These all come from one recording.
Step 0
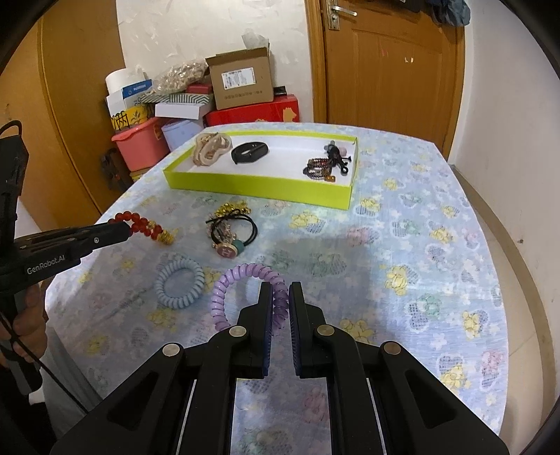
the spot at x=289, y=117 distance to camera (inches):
33
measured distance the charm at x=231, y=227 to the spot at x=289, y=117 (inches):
31
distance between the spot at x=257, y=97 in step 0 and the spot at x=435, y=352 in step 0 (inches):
37
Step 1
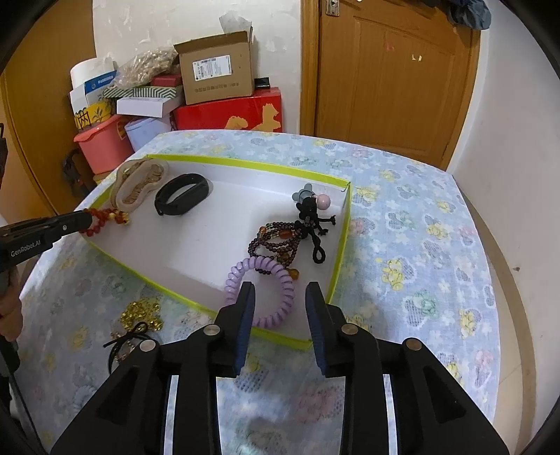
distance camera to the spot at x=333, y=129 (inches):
34
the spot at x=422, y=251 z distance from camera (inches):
7
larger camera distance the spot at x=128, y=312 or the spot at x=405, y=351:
spot at x=128, y=312
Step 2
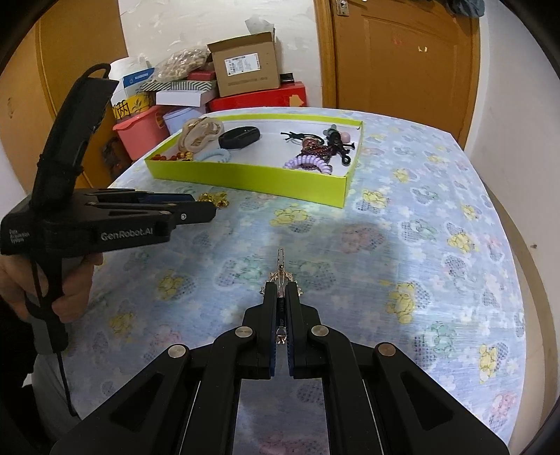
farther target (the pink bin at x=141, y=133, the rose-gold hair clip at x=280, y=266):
pink bin
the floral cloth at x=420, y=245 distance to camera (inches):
6
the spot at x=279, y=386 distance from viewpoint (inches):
4
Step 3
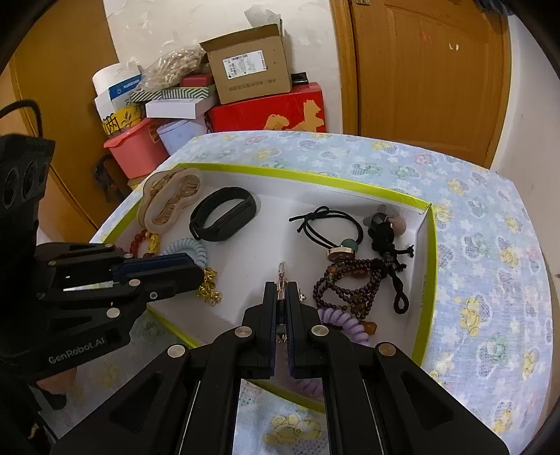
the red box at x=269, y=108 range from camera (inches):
25
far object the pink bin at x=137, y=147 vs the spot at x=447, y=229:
pink bin at x=137, y=147
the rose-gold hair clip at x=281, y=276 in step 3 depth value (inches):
6
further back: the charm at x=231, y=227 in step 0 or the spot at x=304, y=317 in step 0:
charm at x=231, y=227 in step 0
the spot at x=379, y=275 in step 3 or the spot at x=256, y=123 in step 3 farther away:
spot at x=256, y=123 in step 3
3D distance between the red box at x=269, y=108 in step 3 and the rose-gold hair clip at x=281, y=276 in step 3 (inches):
26
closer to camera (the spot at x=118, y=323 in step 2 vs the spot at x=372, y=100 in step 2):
spot at x=118, y=323 in step 2
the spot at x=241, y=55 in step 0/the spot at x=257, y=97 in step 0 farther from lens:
spot at x=257, y=97 in step 0
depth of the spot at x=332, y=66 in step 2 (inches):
28
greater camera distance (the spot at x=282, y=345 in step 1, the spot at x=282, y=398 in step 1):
spot at x=282, y=345 in step 1
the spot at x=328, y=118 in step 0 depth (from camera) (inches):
37
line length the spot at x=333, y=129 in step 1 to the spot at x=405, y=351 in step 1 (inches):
38
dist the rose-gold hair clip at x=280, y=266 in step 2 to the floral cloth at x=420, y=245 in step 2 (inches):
5
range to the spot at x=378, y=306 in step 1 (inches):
6
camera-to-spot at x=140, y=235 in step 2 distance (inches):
4
